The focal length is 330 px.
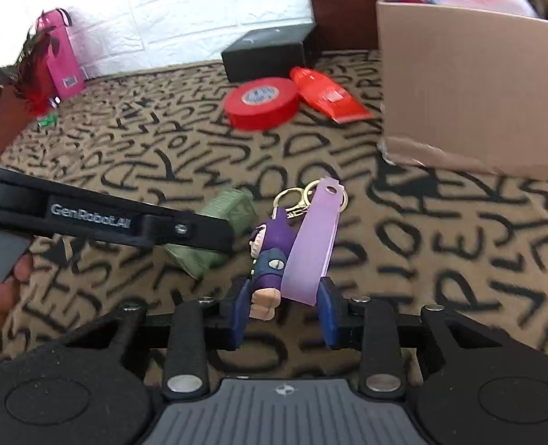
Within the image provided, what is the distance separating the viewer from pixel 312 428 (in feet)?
0.156

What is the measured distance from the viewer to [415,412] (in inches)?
1.92

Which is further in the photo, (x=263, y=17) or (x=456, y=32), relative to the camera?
(x=263, y=17)

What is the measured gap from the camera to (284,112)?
297mm

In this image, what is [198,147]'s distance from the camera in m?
0.305

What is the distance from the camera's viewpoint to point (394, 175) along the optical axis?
22.6cm

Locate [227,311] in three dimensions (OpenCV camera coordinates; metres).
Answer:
(-0.014, 0.027, 0.098)

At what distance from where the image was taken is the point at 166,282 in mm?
209

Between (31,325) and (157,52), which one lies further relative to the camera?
(157,52)

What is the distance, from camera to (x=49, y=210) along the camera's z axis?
0.339 ft

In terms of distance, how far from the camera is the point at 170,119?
360 millimetres

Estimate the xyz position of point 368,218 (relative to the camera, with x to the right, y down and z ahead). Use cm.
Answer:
(5.9, -0.2, 20.6)

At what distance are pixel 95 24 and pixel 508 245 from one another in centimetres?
73.1

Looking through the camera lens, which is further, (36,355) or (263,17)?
(263,17)

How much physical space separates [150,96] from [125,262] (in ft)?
0.995

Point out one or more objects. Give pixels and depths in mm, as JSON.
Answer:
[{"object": "purple figure keychain", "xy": [271, 259], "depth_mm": 142}]

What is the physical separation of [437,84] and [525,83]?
57mm

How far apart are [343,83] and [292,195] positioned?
0.542 ft
